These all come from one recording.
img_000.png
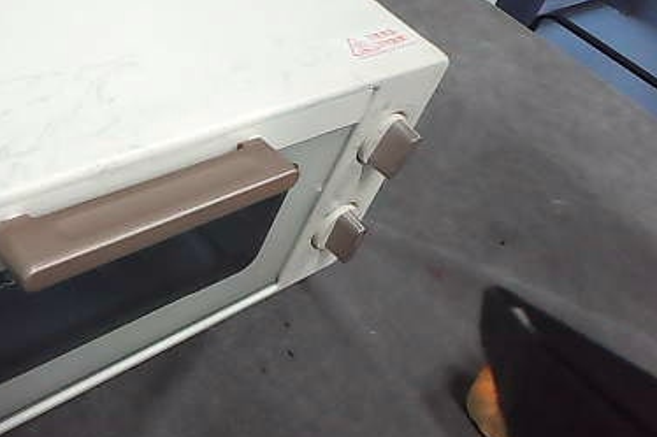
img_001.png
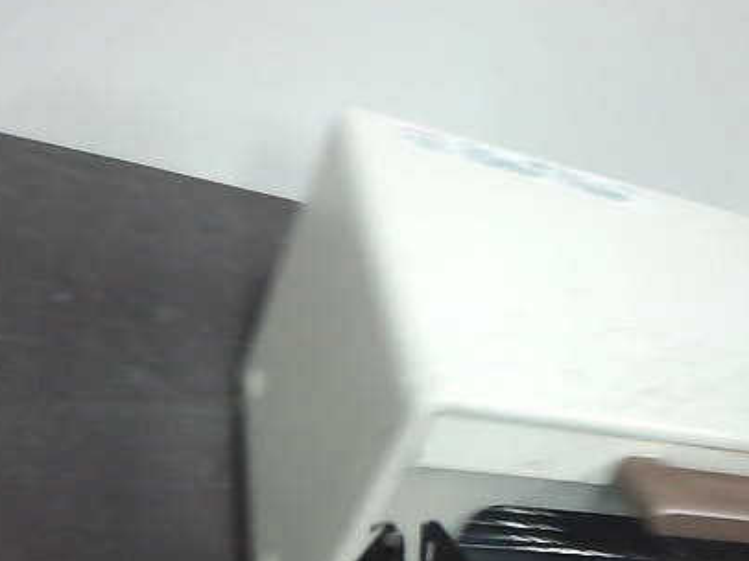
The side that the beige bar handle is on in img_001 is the right.
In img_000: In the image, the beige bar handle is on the left.
